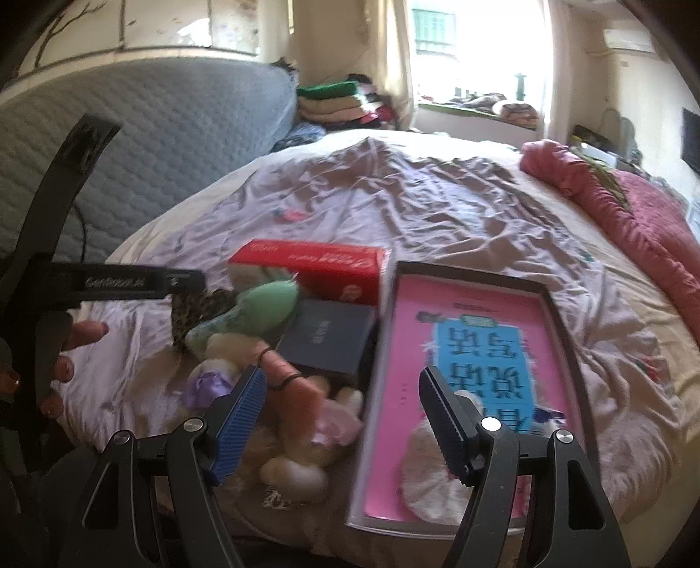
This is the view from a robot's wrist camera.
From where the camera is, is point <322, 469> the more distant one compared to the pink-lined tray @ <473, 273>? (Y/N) N
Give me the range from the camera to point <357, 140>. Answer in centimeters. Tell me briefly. From where the picture was taken, point <357, 140> is about 124.1 centimeters away.
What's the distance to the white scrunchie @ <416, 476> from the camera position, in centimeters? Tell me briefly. The range from the camera to the white scrunchie @ <416, 476> is 16.9 centimeters.
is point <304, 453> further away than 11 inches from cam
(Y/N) N
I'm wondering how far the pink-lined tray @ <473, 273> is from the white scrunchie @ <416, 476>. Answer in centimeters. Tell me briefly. Between the white scrunchie @ <416, 476> and the pink-lined tray @ <473, 273>, the distance is 26.4 centimeters.
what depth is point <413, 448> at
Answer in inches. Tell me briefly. The depth of point <413, 448> is 7.2 inches.
